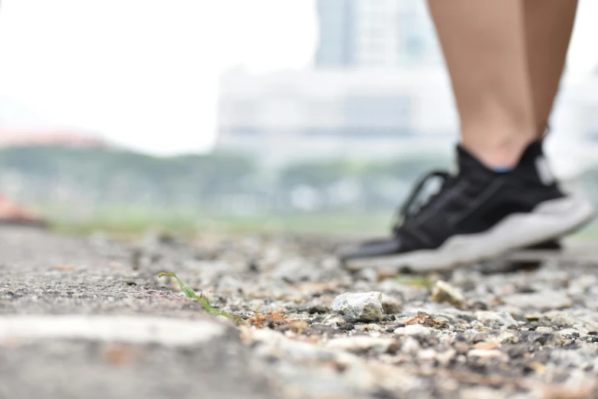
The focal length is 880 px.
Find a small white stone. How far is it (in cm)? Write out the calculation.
Position in the image: (360, 344)
Endpoints: (326, 344), (391, 344)
Apparent size = 391 - 326 = 65 px
Actual size ~ 4.3 cm
Distance = focal length * actual size / apparent size = 880 * 4.3 / 65 = 58.2 cm
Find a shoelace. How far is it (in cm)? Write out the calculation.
Position in the image: (418, 202)
Endpoints: (392, 231), (446, 171)
Apparent size = sqrt((446 - 392)**2 + (231 - 171)**2) = 81 px
Actual size ~ 9.5 cm
Distance = focal length * actual size / apparent size = 880 * 9.5 / 81 = 103.2 cm
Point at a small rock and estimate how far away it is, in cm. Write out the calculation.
Position in the image: (539, 300)
Endpoints: (502, 300), (570, 300)
Apparent size = 570 - 502 = 68 px
Actual size ~ 6.1 cm
Distance = focal length * actual size / apparent size = 880 * 6.1 / 68 = 78.9 cm
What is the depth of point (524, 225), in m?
0.959
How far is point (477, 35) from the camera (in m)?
0.910
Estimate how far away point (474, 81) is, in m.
0.935
